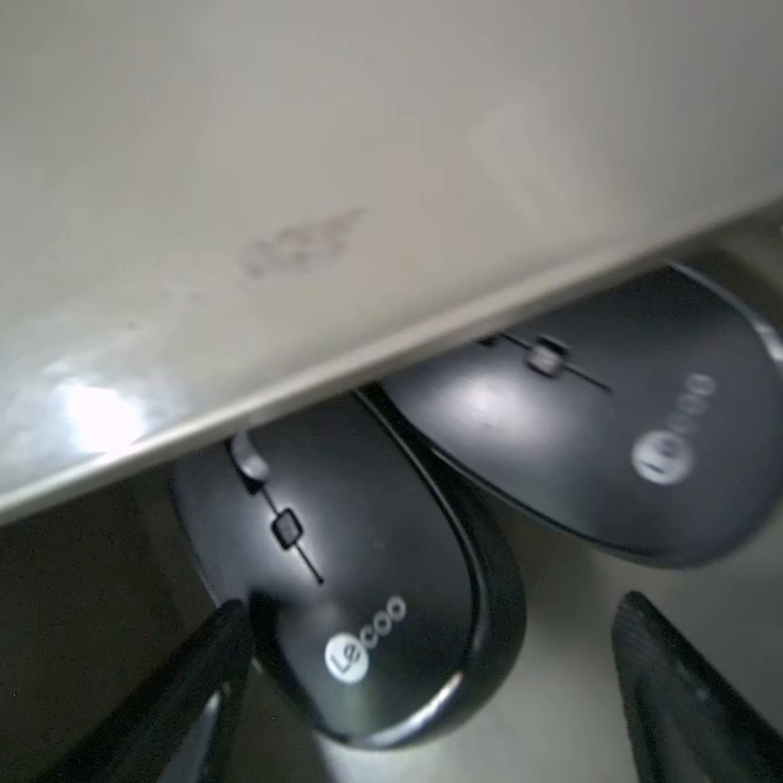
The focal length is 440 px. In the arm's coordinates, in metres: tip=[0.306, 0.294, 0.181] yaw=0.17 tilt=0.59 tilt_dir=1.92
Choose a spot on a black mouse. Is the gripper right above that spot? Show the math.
Black mouse: at (622, 412)
Going straight down, the gripper lands at: (428, 630)
Gap right in the picture ≈ 0.039 m
Gap up in the picture ≈ 0.044 m
Picture right, in the arm's axes = (cos(yaw), sin(yaw)) = (cos(0.17), sin(0.17)) = (0.986, 0.169)
Picture up, in the arm's axes = (-sin(yaw), cos(yaw)) = (-0.169, 0.986)
Move = gap right × picture right + gap up × picture up = 0.039 × (0.986, 0.169) + 0.044 × (-0.169, 0.986) = (0.031, 0.050) m
Target = tip + move = (0.306, 0.294) + (0.031, 0.050) = (0.337, 0.344) m
Distance to move = √(0.031² + 0.050²) = 0.059 m
Lined up (within 0.02 m)? 0.059 ≥ 0.02, so no
